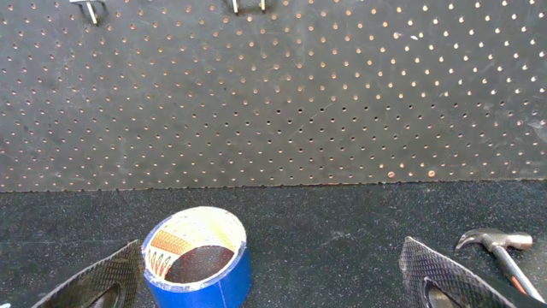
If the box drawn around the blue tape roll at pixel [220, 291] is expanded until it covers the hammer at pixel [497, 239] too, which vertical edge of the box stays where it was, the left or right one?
left
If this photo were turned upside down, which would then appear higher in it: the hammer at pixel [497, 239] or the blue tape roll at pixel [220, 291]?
the blue tape roll
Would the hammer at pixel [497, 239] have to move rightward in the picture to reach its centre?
no
